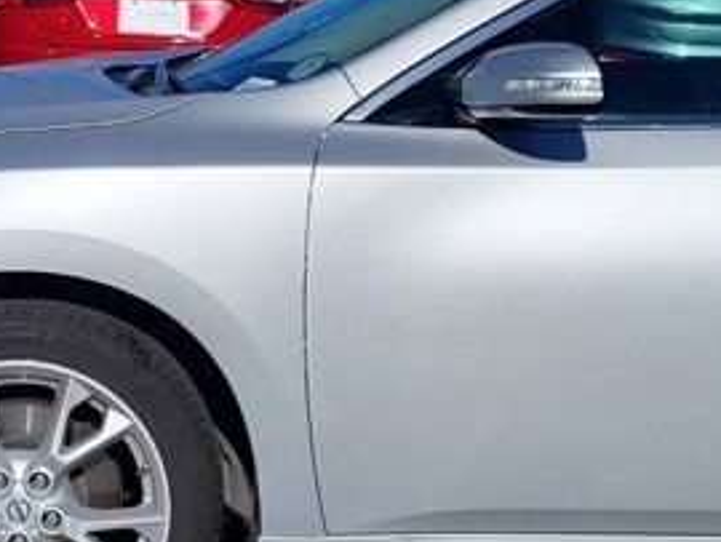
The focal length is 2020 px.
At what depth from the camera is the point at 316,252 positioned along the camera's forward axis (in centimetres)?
390

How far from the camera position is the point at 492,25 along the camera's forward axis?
4082mm

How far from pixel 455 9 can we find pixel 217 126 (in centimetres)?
55

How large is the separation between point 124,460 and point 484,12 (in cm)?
116

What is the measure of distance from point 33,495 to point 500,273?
103 centimetres

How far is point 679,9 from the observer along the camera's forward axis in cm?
426

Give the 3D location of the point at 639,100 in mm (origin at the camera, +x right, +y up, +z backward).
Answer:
(564, 346, -4104)

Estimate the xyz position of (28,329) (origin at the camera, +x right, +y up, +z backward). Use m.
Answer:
(-0.65, -0.11, -3.92)

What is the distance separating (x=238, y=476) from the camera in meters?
4.14

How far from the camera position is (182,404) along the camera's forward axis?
3.97m

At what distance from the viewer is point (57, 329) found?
3.93 meters

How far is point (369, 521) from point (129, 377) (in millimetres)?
552

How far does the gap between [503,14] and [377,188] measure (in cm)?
47

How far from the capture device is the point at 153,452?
3992 mm

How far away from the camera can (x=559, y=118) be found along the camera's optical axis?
4013mm

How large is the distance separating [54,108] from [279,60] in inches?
22.4

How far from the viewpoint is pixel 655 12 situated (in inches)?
166

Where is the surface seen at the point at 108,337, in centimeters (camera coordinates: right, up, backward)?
(-49, -13, -395)
